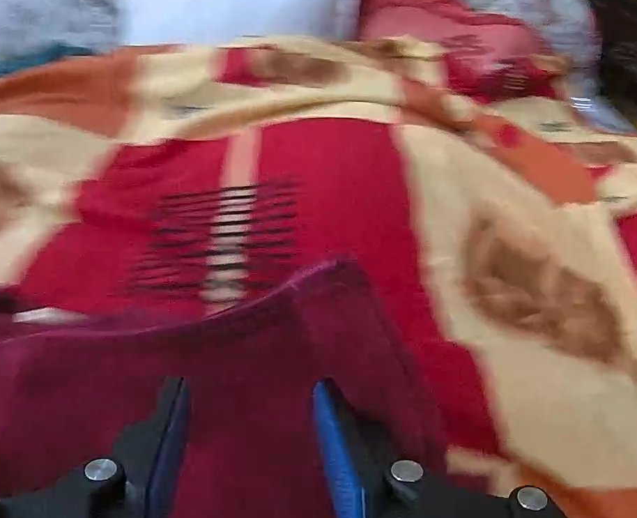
From where the picture was taken, the point at (251, 28) is about 59 centimeters away.
The vector from the point at (582, 141) to the point at (587, 395) has a length of 45 centimeters.
The distance of the point at (151, 237) from the point at (556, 148) is about 40 centimeters.
Relative to the camera, the point at (587, 395) sits at a depth of 19 centimeters.
